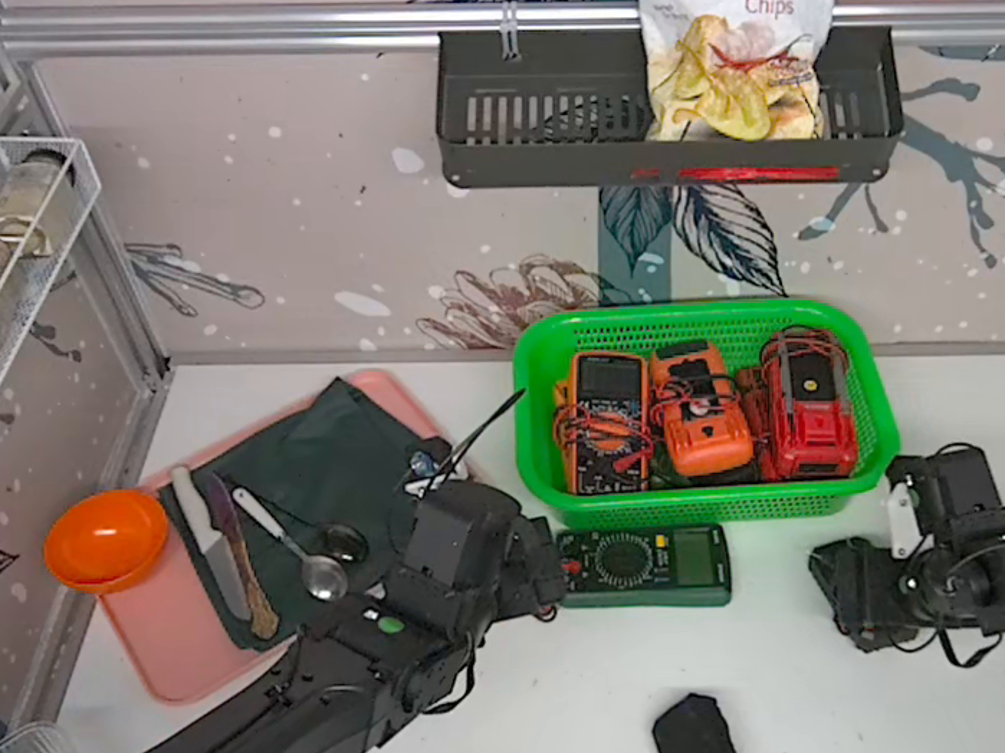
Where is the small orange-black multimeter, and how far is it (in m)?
(603, 403), 1.061 m
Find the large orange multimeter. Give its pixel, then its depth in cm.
(705, 426), 104.3 cm
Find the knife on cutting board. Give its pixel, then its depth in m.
(209, 505), 1.090 m
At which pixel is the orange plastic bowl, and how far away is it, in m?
(108, 539), 1.033 m
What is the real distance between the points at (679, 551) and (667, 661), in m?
0.112
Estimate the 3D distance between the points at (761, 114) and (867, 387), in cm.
32.7
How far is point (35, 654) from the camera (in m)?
1.042
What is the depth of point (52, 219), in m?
0.865
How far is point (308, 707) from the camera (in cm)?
55.5
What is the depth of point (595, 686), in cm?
97.0
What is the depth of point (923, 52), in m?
1.020
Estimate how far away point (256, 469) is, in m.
1.126
